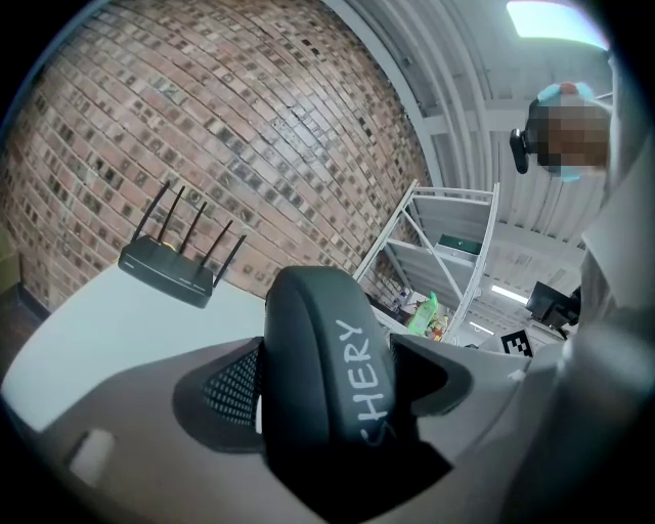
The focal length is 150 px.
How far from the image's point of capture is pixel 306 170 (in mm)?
609

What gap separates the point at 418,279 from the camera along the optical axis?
118.3 cm

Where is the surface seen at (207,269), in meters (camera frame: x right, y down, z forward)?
(-0.392, 0.028, 0.430)

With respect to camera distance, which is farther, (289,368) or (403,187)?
(403,187)

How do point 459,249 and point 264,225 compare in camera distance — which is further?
point 459,249

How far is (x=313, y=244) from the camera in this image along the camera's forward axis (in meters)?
0.742

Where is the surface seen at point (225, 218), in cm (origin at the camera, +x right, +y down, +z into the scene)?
(-37.1, -15.6, 49.5)

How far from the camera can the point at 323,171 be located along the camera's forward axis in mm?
653

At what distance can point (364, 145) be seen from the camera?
2.390 feet

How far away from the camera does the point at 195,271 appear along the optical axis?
14.47 inches

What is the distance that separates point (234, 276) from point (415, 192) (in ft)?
4.124

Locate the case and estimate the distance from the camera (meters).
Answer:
(329, 358), 0.069 meters

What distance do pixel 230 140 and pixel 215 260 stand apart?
0.447 m

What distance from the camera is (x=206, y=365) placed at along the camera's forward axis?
0.169 ft

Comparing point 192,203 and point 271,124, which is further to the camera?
point 271,124

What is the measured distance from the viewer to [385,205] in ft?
3.131

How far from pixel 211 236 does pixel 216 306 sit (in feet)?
0.870

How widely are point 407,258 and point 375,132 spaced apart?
0.829m
